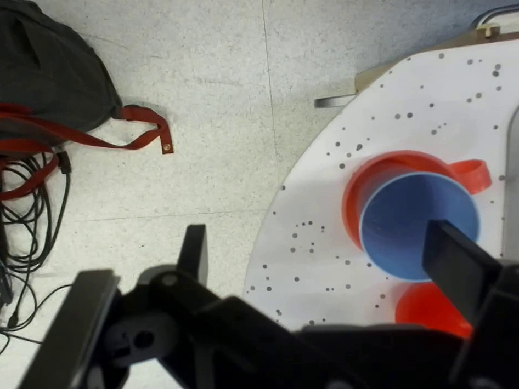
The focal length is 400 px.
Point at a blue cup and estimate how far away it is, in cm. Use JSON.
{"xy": [416, 198], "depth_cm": 16.8}
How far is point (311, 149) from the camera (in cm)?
23.6
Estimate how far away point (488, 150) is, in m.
0.222
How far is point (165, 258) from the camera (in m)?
0.893
